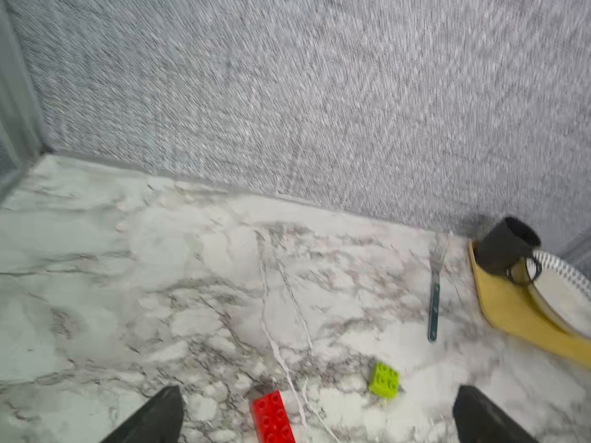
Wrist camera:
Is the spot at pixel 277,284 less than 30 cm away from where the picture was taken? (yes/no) no
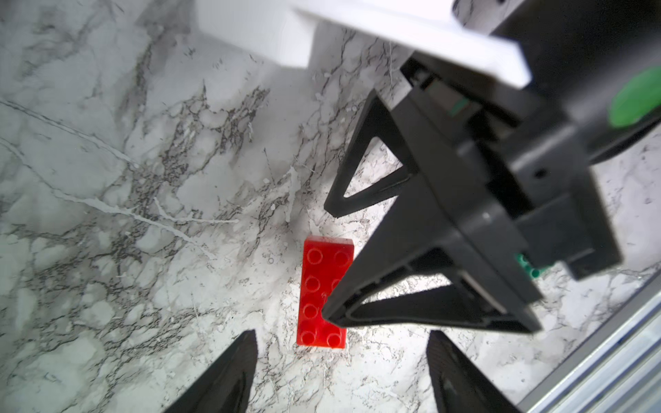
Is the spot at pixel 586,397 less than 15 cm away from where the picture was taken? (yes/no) no
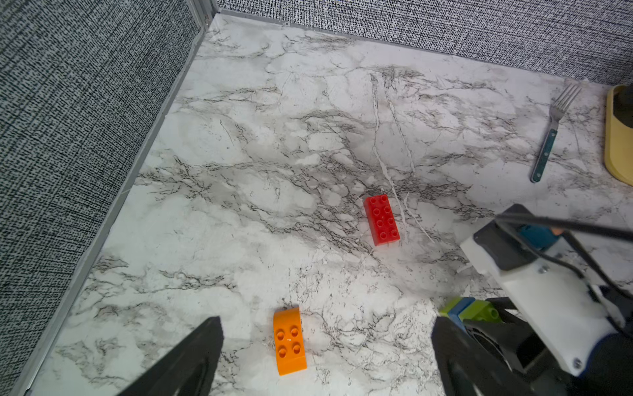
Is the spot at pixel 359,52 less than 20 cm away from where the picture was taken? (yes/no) no
